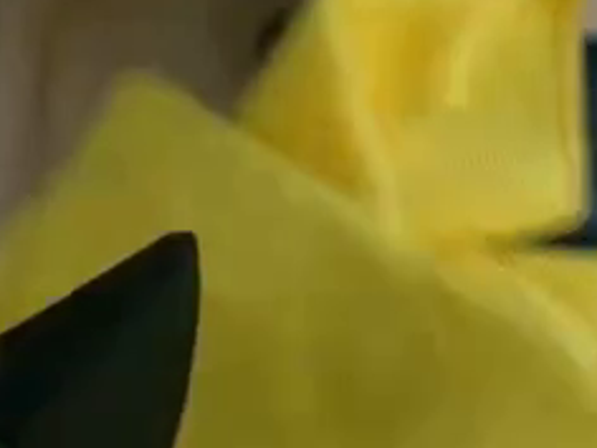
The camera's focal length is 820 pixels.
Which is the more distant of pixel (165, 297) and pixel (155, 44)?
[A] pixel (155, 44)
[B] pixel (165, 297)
A
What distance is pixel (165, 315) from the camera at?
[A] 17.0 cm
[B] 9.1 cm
B
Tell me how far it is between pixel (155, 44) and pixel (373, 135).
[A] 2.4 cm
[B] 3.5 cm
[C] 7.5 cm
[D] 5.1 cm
C
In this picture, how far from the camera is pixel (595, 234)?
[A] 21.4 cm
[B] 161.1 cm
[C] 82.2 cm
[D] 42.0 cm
A
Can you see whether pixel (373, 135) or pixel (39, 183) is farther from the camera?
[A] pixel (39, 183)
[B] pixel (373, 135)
A
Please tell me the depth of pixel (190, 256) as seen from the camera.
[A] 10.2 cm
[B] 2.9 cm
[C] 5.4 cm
A
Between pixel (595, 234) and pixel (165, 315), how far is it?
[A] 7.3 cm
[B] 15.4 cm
B
